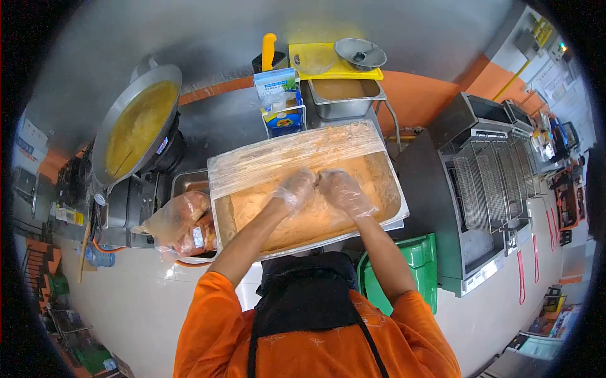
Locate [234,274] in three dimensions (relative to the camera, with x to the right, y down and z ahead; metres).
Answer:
(-0.136, 0.157, 0.320)

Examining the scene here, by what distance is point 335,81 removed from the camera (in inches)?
27.14

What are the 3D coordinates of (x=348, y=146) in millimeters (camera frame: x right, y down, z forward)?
(121, -126, 536)

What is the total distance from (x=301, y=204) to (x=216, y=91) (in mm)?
846

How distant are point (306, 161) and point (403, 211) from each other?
0.300 meters

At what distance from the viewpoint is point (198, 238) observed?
1.759 ft

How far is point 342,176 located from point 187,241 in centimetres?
51.4

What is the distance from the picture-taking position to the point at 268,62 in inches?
18.09

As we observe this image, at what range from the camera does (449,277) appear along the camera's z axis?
60.3 cm

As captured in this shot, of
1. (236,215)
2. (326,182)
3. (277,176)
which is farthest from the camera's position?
(236,215)

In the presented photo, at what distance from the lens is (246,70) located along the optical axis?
31.04 inches

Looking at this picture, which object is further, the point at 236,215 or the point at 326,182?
the point at 236,215

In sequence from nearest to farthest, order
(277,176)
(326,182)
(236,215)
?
(326,182) → (277,176) → (236,215)

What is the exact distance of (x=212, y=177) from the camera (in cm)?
51.3

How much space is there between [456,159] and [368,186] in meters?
0.411

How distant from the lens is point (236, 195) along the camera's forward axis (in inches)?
24.91

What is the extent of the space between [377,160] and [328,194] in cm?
24.8

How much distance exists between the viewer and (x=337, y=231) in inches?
24.24

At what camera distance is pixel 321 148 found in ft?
1.761

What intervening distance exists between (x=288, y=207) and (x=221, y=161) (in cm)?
28.3

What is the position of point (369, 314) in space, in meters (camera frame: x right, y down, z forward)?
(0.108, 0.212, 0.270)

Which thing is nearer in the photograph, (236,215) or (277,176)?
(277,176)
